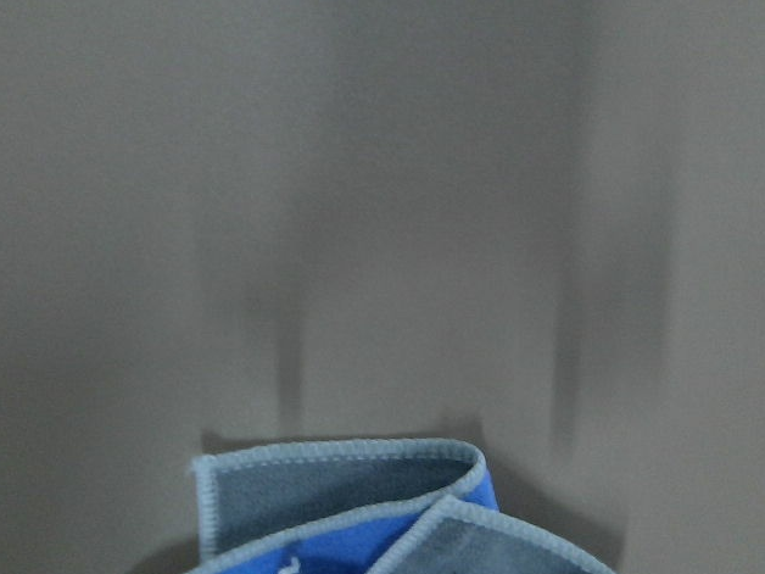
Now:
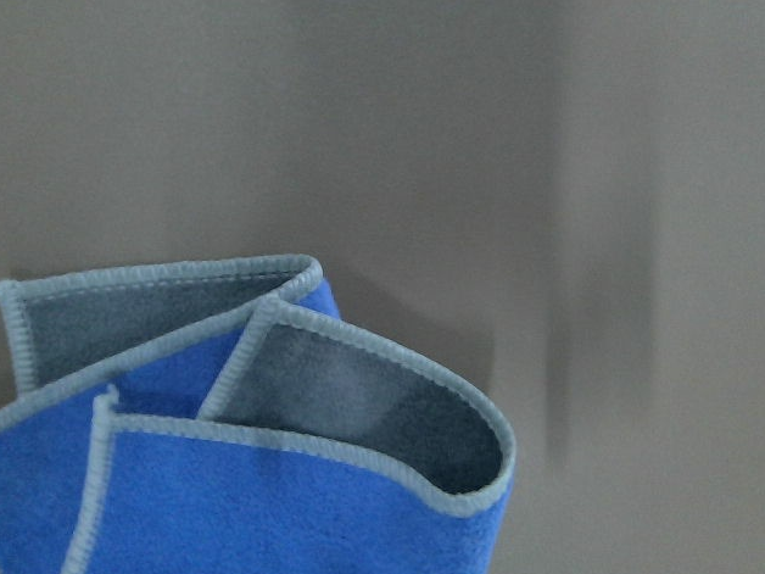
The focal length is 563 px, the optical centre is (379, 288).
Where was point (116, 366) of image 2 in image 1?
[295, 536]
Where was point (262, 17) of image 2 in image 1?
[443, 227]
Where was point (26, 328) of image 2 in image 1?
[213, 493]
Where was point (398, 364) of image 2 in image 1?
[549, 550]
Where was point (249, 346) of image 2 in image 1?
[420, 533]
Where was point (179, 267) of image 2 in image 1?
[352, 445]
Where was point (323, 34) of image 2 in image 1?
[496, 243]
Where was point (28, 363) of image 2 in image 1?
[212, 523]
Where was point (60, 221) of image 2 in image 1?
[248, 397]
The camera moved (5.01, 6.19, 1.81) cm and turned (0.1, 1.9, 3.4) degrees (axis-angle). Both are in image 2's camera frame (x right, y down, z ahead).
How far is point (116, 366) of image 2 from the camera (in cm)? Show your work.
Same point in image 1: (295, 536)
Lens distortion: small
Corrected for the turn = (295, 536) rotated by (-0.1, -1.9, -3.4) degrees = (291, 544)
Disparity in y = 544 - 366 = 178 px
Pixels from centre = 544 - 288 = 256 px
Depth = (focal length * move down - pixels from centre * move ahead) / disparity = (563 * 6.19 - 256 * 1.81) / 178 = (3484.97 - 463.36) / 178 = 3021.61 / 178 = 17.0 cm
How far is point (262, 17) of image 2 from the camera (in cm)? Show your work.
Same point in image 1: (443, 227)
Lens distortion: small
Corrected for the turn = (443, 227) rotated by (-0.1, -1.9, -3.4) degrees = (420, 225)
Disparity in y = 225 - 17 = 208 px
Pixels from centre = 225 - 288 = -63 px
Depth = (focal length * move down - pixels from centre * move ahead) / disparity = (563 * 6.19 - (-63) * 1.81) / 208 = (3484.97 - (-114.03)) / 208 = 3599 / 208 = 17.3 cm
